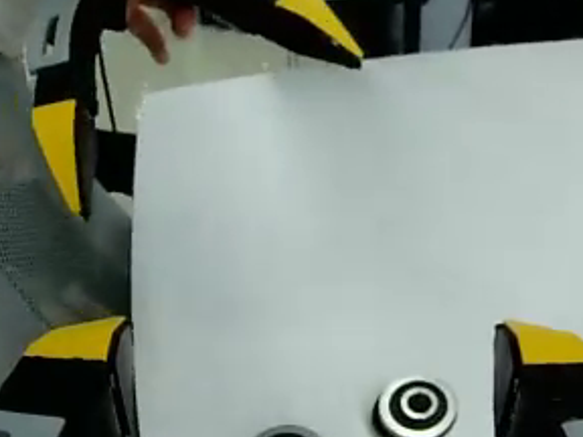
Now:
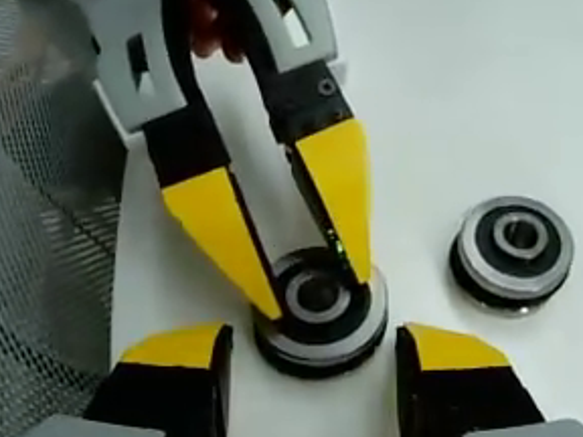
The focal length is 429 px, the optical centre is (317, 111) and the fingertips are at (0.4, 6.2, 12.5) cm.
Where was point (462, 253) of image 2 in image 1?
[380, 415]
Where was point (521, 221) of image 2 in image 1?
[420, 394]
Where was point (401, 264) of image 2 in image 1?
[341, 416]
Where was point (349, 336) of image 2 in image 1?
out of view
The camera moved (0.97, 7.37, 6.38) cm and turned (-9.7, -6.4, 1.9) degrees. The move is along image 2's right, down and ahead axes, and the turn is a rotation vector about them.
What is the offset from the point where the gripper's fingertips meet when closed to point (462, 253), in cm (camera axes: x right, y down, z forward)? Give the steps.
Match in image 1: (380, 415)
Lens distortion: too large to triangulate
Estimated depth ≈ 13.1 cm
Right of the camera ≈ 4.8 cm
Down from the camera ≈ 4.7 cm
Offset = (right, down, depth) - fingertips = (4.8, 4.7, 13.1) - (0.4, 6.2, 12.5) = (4.4, -1.5, 0.6) cm
Would the fingertips close on that exact spot? maybe
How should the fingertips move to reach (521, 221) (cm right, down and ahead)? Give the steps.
Match in image 1: (420, 394)
Lens distortion: too large to triangulate
Estimated depth ≈ 13.2 cm
Right of the camera ≈ 7.0 cm
Down from the camera ≈ 3.8 cm
Offset = (right, down, depth) - fingertips = (7.0, 3.8, 13.2) - (0.4, 6.2, 12.5) = (6.6, -2.4, 0.7) cm
Would the fingertips close on that exact spot? no
